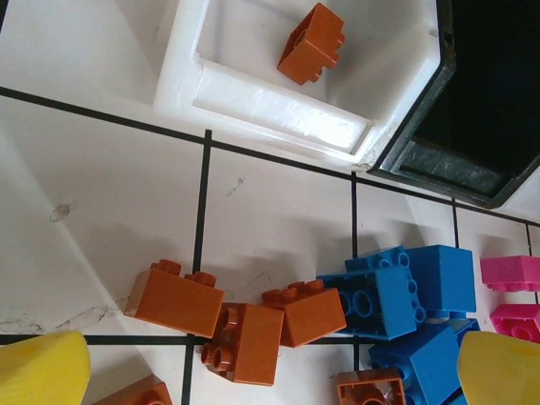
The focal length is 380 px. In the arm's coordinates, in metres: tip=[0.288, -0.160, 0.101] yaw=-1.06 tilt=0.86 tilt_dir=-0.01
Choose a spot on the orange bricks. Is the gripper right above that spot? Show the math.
Orange bricks: at (240, 339)
Going straight down, the gripper lands at: (192, 336)
Gap right in the picture ≈ 0.021 m
Gap up in the picture ≈ -0.001 m
Picture right, in the arm's axes = (cos(yaw), sin(yaw)) = (cos(-1.06), sin(-1.06)) = (0.489, -0.872)
Picture up, in the arm's axes = (-sin(yaw), cos(yaw)) = (0.872, 0.489)
Move = gap right × picture right + gap up × picture up = 0.021 × (0.489, -0.872) + (-0.001) × (0.872, 0.489) = (0.009, -0.019) m
Goal = tip + move = (0.288, -0.160) + (0.009, -0.019) = (0.297, -0.179) m
Distance to move = √(0.009² + (-0.019)²) = 0.021 m
Lined up (within 0.02 m)? 0.021 ≥ 0.02, so no
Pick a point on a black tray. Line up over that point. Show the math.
Black tray: at (440, 172)
Going straight down, the gripper lands at: (192, 336)
Gap right in the picture ≈ 0.152 m
Gap up in the picture ≈ 0.093 m
Picture right, in the arm's axes = (cos(yaw), sin(yaw)) = (cos(-1.06), sin(-1.06)) = (0.489, -0.872)
Picture up, in the arm's axes = (-sin(yaw), cos(yaw)) = (0.872, 0.489)
Move = gap right × picture right + gap up × picture up = 0.152 × (0.489, -0.872) + 0.093 × (0.872, 0.489) = (0.155, -0.087) m
Goal = tip + move = (0.288, -0.160) + (0.155, -0.087) = (0.443, -0.247) m
Distance to move = √(0.155² + (-0.087)²) = 0.178 m
Lined up before the move (within 0.02 m)? 0.178 ≥ 0.02, so no
